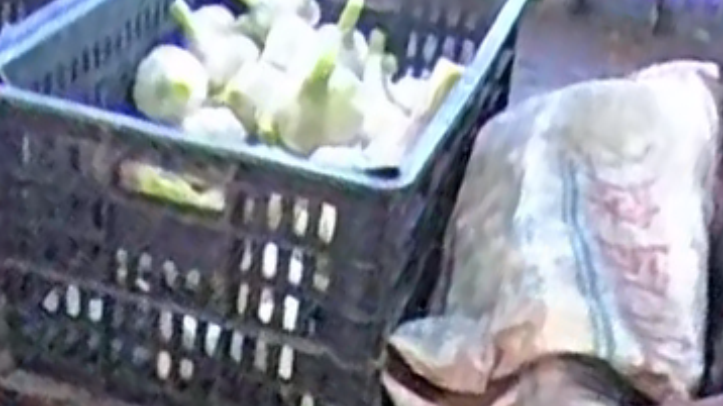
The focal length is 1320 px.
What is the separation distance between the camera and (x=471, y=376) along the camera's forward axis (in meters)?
0.88

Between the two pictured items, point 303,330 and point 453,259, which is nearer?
point 303,330

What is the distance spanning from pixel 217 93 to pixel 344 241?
33.8cm

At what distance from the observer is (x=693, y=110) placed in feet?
3.29

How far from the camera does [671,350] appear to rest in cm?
87.7

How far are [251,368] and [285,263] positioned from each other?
3.62 inches

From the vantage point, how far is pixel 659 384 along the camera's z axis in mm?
844

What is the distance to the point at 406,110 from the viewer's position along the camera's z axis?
111.1 centimetres

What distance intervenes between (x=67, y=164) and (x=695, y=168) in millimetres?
440

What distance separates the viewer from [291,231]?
31.93 inches

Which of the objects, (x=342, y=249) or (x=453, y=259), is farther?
(x=453, y=259)

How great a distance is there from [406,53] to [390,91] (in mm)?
106

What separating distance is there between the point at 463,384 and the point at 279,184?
195mm

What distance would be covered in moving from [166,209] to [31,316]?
0.14 m

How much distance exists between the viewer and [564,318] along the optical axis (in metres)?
0.85

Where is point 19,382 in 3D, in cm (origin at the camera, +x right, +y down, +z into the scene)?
(-24.0, 12.5, 92.6)

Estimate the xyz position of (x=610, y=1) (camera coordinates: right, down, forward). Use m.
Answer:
(0.212, -0.172, 1.118)

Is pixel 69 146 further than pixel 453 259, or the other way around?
pixel 453 259

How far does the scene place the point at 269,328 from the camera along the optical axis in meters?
0.86

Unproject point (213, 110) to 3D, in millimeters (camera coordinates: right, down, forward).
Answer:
(-122, -76, 1076)

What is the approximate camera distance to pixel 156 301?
2.883 feet
